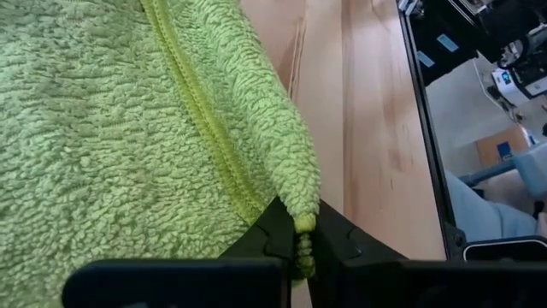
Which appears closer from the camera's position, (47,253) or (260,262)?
(260,262)

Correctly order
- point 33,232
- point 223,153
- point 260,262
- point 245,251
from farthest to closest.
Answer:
point 223,153, point 33,232, point 245,251, point 260,262

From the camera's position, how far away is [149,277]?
3.4 cm

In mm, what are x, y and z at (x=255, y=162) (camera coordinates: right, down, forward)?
(-9, 3, 115)

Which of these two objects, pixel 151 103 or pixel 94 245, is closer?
pixel 94 245

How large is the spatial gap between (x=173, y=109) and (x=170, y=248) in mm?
58

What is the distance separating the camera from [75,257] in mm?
88

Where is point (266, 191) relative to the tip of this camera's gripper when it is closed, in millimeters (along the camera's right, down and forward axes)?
(-14, -5, 4)

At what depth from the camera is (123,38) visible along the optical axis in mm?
121

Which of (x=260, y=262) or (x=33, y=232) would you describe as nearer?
(x=260, y=262)

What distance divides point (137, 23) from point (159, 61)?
2.1cm

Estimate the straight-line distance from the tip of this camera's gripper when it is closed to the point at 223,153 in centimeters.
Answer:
3.9

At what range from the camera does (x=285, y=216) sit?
8.1cm

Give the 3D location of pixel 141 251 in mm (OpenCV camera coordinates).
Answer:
(-47, 33, 96)

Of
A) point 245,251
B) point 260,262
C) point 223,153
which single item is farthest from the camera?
point 223,153

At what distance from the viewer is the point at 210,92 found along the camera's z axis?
12.3 centimetres

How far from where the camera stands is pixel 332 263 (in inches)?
2.58

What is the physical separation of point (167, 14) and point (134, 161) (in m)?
0.07

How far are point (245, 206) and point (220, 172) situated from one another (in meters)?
0.02

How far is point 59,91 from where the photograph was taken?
3.97 inches

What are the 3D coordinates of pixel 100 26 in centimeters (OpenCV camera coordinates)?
(-7.4, -5.5, 11.6)

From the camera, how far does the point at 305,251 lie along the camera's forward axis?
3.32 inches

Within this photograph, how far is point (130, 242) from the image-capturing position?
96 mm

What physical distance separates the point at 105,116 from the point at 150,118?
16 mm

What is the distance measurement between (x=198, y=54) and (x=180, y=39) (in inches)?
0.44
